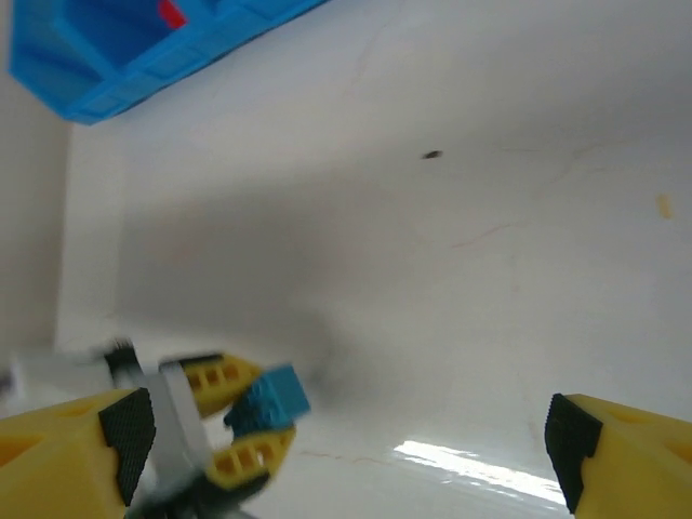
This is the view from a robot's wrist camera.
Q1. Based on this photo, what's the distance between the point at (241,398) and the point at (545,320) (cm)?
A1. About 17.6 cm.

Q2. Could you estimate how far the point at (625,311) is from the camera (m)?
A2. About 0.197 m.

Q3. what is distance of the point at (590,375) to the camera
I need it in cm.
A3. About 20.4 cm.

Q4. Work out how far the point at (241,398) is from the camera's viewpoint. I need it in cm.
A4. About 25.3 cm.

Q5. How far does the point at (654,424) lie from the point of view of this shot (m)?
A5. About 0.075 m.

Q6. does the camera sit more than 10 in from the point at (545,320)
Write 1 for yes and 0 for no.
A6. 0

